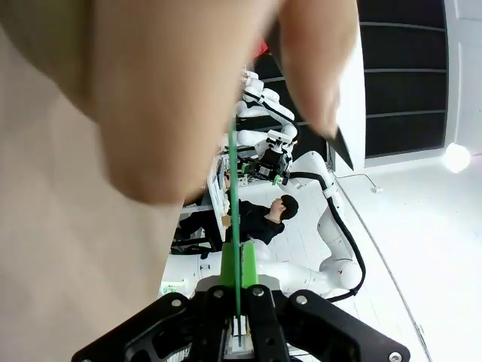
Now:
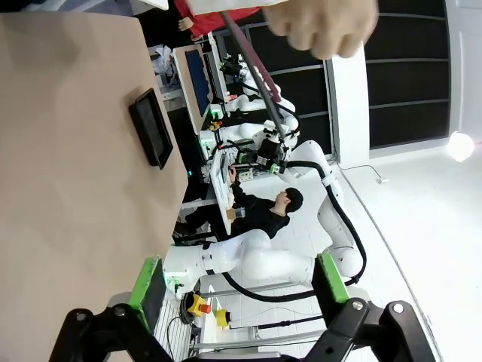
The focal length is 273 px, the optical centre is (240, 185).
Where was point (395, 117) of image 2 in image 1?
[391, 126]
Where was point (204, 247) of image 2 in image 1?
[202, 257]
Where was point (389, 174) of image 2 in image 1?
[384, 183]
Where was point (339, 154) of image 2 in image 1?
[334, 163]
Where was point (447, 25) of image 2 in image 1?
[446, 36]
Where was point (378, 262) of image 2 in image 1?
[372, 273]
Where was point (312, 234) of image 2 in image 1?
[306, 242]
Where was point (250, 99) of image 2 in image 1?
[248, 106]
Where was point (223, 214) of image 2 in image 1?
[218, 221]
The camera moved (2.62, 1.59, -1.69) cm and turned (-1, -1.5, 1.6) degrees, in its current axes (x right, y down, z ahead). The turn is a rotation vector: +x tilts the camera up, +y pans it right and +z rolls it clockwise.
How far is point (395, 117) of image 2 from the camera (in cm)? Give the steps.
Match in image 1: (391, 126)
Lens distortion: too large to triangulate
Estimated depth ≈ 456.7 cm
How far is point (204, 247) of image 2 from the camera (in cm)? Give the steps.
Match in image 1: (202, 257)
Lens distortion: small
With the camera's turn undone = (202, 257) rotated by (1, 1.5, -1.6) degrees = (211, 253)
Disparity in x = 211 - 204 = 7 px, too small to triangulate
Estimated depth ≈ 95.1 cm
